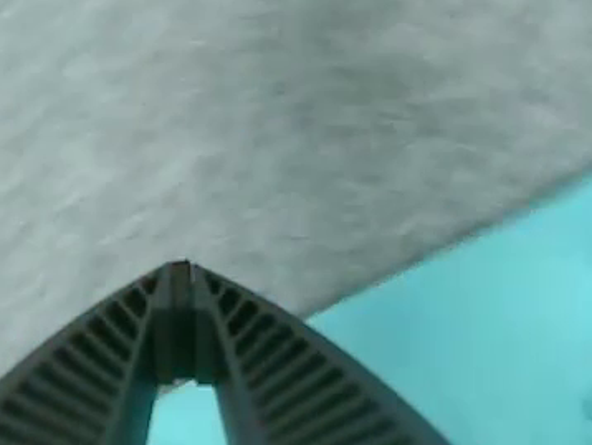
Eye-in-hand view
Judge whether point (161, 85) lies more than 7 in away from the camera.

Yes.

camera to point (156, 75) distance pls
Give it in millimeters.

301 mm.

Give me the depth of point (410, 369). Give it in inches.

10.9 in.

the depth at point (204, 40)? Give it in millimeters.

302 mm.

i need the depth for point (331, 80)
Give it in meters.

0.296 m.

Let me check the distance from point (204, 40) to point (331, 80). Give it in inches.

2.2 in.

